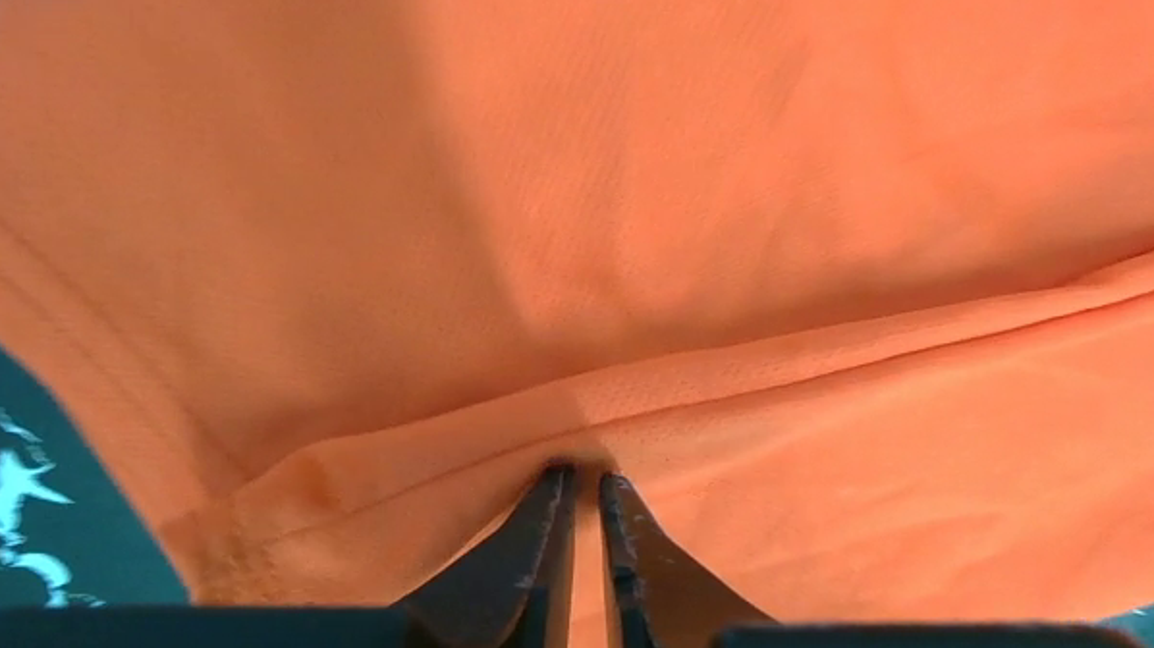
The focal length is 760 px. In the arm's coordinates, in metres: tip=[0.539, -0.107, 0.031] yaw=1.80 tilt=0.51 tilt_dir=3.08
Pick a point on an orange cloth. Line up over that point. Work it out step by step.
Orange cloth: at (805, 222)
Going straight down, the gripper lands at: (582, 478)
Error right in the picture ≈ 0.045 m
Error up in the picture ≈ 0.050 m
Picture right, in the arm's axes = (cos(yaw), sin(yaw)) = (cos(1.80), sin(1.80)) = (-0.227, 0.974)
Picture up, in the arm's axes = (-sin(yaw), cos(yaw)) = (-0.974, -0.227)
Move = error right × picture right + error up × picture up = 0.045 × (-0.227, 0.974) + 0.050 × (-0.974, -0.227) = (-0.059, 0.032) m
Goal = tip + move = (0.539, -0.107) + (-0.059, 0.032) = (0.480, -0.075) m
Length of the move = √((-0.059)² + 0.032²) = 0.067 m
Lined up before the move (within 0.02 m)? 0.067 ≥ 0.02, so no
